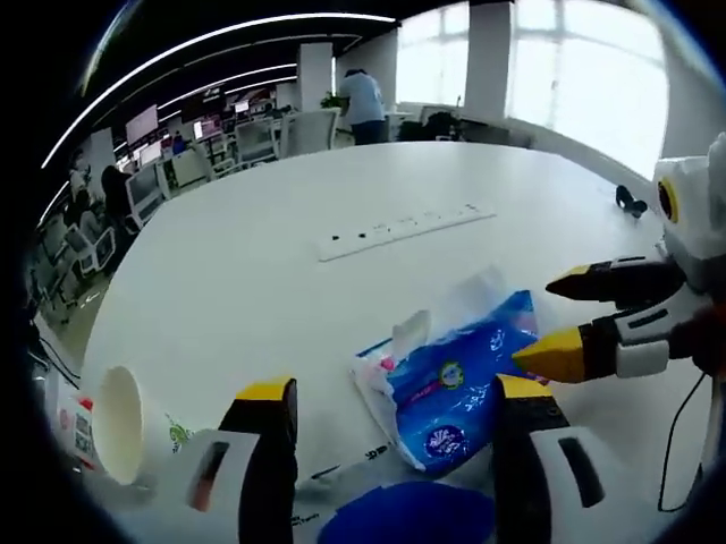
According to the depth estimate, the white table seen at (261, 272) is 25.1 cm from the camera.
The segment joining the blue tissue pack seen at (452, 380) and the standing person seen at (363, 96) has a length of 293.5 cm.
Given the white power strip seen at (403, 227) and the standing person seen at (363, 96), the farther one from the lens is the standing person.
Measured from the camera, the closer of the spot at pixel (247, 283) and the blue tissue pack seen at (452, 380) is the blue tissue pack seen at (452, 380).
